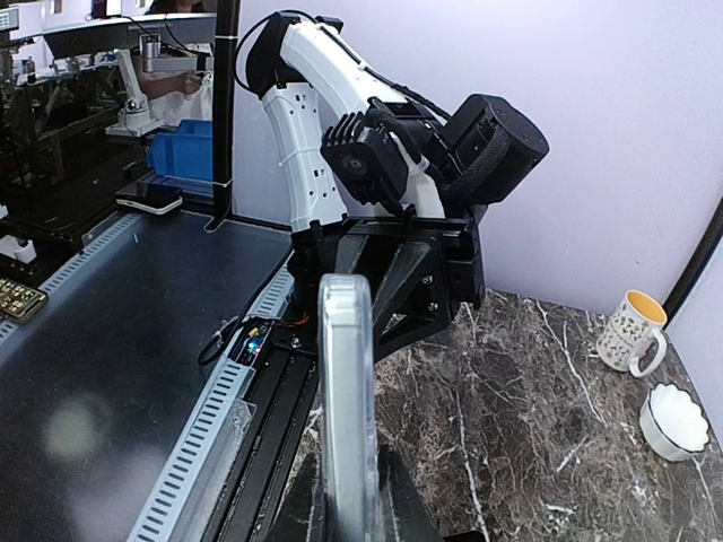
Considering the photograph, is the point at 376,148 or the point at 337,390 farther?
the point at 376,148

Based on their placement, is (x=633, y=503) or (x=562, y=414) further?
(x=562, y=414)

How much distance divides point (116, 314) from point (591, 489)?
693 millimetres

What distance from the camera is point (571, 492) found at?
14.45 inches

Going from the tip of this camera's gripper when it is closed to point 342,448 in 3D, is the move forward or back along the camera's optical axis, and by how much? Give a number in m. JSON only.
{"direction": "back", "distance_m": 0.022}

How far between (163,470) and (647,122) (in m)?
0.88

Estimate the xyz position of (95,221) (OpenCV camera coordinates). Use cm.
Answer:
(-52.1, -10.2, 66.8)

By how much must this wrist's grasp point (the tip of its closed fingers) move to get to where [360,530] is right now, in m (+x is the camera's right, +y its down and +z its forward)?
(0.002, -0.001, -0.029)

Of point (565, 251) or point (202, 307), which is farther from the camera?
point (565, 251)

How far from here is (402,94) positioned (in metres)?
0.35

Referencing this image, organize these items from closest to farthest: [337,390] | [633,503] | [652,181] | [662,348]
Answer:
[337,390]
[633,503]
[662,348]
[652,181]

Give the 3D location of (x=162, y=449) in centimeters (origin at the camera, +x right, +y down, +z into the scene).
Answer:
(-20.4, 19.2, 35.5)

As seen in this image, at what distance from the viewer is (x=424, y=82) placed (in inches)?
22.20

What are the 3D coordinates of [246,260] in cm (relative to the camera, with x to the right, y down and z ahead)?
(-18.0, -2.0, 65.5)

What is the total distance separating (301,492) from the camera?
7.0cm

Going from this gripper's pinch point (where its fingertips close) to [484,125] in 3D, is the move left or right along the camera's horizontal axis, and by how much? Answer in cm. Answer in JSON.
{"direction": "right", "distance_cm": 9.4}

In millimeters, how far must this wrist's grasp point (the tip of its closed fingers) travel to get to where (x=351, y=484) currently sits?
25

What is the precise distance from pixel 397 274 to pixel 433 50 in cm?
48.0

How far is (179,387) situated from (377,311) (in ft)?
1.09

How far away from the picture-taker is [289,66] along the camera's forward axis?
40.7 centimetres

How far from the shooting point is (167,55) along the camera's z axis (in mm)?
657

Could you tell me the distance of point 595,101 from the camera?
1.690 feet

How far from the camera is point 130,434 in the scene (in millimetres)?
359

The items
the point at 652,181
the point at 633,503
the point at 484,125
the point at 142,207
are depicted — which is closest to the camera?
the point at 484,125

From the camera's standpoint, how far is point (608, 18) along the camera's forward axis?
431mm

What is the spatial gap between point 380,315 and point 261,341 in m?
0.34

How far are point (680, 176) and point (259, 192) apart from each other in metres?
0.84
